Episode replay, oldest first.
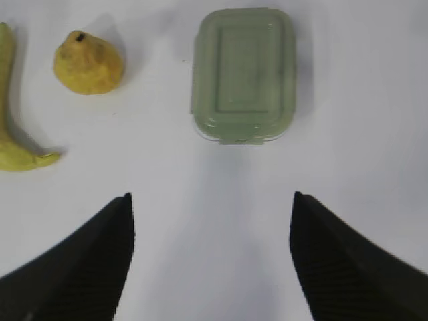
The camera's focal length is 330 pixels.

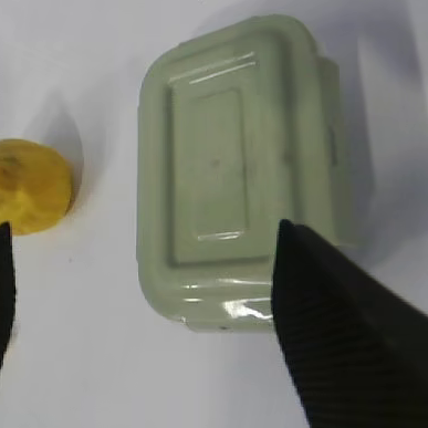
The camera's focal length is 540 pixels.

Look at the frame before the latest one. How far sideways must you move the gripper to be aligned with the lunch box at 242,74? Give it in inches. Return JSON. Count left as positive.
{"left_in": -1.4}
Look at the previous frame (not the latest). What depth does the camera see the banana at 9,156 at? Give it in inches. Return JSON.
{"value_in": 14.3}
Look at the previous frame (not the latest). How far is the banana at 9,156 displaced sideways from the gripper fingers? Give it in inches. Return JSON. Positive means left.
{"left_in": 8.6}
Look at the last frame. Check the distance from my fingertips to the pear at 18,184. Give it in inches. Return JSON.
{"value_in": 9.7}
